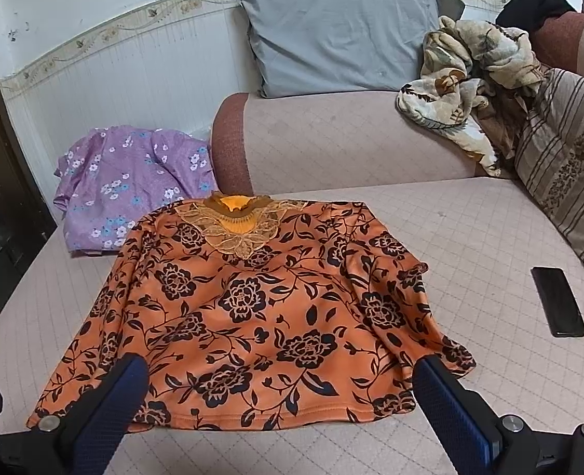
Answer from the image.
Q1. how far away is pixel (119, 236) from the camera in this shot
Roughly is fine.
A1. Roughly 60 centimetres

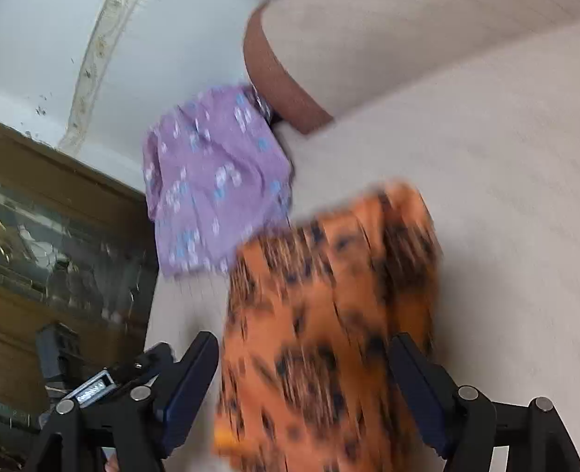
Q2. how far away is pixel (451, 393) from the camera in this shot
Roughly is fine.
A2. Roughly 7 centimetres

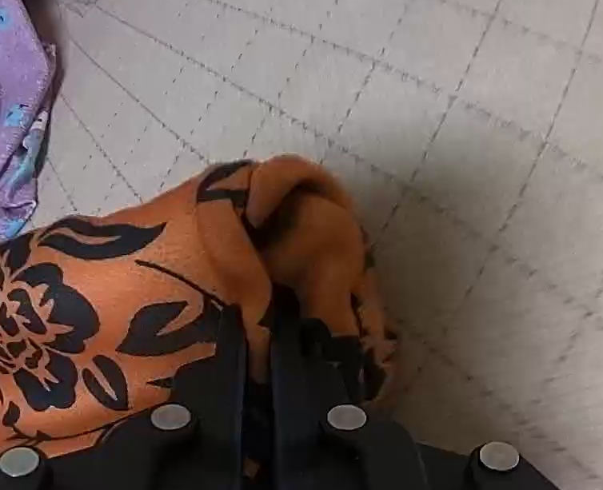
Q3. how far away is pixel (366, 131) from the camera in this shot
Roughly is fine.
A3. Roughly 17 centimetres

